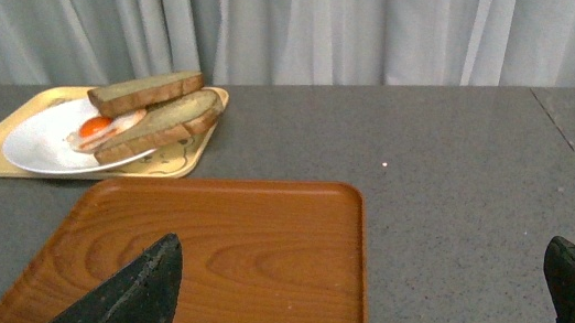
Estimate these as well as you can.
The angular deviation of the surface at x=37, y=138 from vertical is 73°.
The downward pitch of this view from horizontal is 35°.
